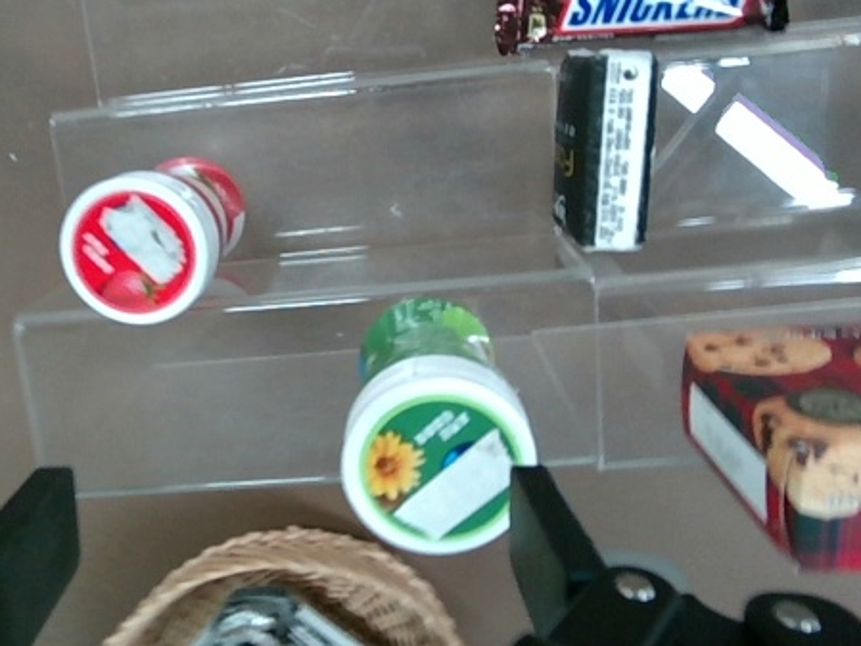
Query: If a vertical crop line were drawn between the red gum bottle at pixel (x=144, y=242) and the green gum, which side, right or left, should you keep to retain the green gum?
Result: right
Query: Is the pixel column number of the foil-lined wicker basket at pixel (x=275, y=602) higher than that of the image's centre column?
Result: no
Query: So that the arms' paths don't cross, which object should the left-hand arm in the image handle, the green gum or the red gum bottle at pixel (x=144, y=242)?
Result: the red gum bottle
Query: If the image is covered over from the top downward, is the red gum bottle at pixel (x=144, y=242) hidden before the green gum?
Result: yes
